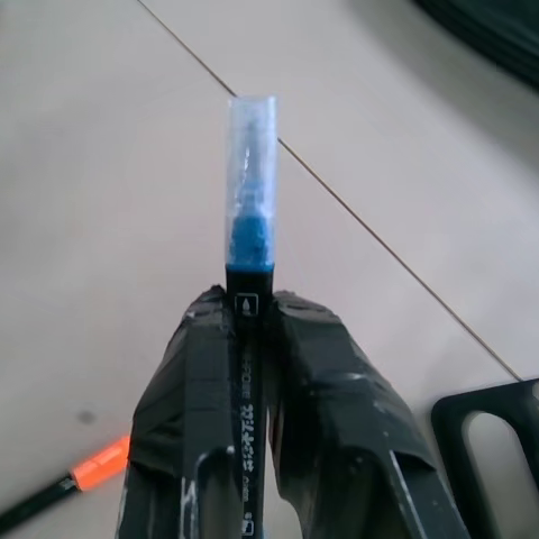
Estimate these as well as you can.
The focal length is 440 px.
The longest visible dimension of the blue-tipped pen @ column 249, row 190 is 4 cm.
A gripper closing on the blue-tipped pen @ column 249, row 190 needs an opening of about 1 cm.
